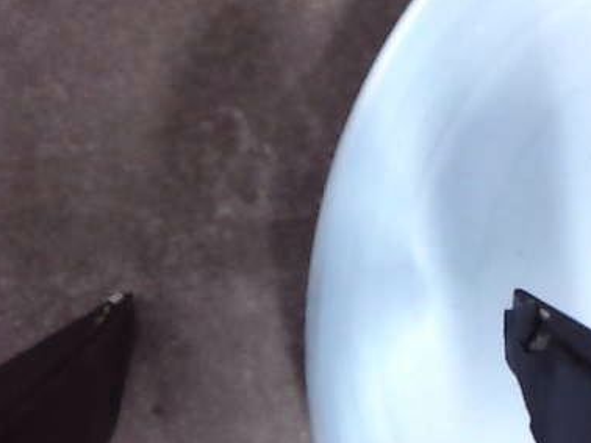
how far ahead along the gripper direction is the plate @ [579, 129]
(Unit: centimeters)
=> Estimated 3.5 cm.
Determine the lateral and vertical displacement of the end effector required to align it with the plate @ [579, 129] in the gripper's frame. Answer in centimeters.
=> The in-plane displacement from the gripper axis to the plate @ [579, 129] amounts to 5.7 cm to the right and 2.6 cm up.
